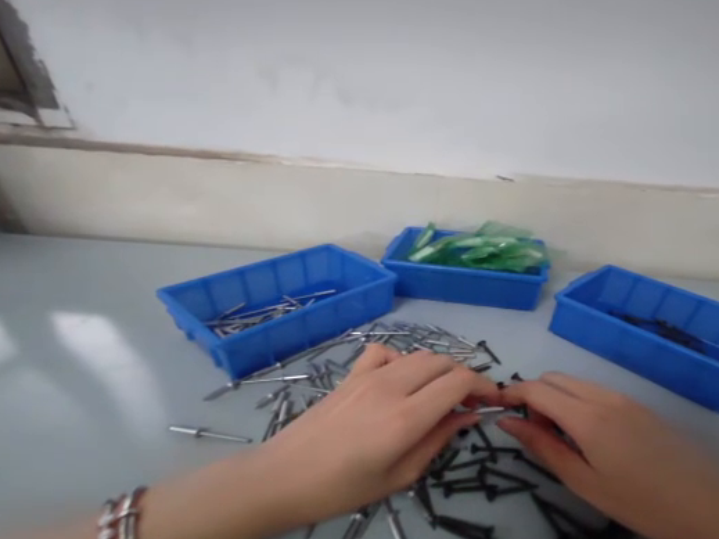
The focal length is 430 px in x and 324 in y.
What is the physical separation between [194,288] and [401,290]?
163mm

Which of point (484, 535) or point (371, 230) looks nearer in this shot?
point (484, 535)

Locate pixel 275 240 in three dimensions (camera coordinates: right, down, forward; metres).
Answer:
(-0.090, -0.044, 0.509)

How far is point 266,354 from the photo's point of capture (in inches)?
12.44

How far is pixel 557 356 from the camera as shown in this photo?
0.310 meters

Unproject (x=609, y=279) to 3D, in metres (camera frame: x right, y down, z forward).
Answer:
(0.226, 0.014, 0.351)

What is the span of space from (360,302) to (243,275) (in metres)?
0.100

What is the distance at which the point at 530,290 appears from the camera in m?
0.347

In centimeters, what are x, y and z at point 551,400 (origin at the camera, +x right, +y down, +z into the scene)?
(9.5, 8.6, 20.2)

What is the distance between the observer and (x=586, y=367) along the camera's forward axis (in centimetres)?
30.0

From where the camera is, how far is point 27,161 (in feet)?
1.725

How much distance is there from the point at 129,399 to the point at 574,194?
671 mm

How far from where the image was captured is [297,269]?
0.396 m

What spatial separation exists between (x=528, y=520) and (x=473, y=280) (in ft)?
0.700

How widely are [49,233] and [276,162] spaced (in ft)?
1.004

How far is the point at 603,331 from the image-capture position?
285mm

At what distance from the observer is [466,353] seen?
12.49 inches

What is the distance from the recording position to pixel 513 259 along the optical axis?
14.08 inches

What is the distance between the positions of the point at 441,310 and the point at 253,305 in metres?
0.158
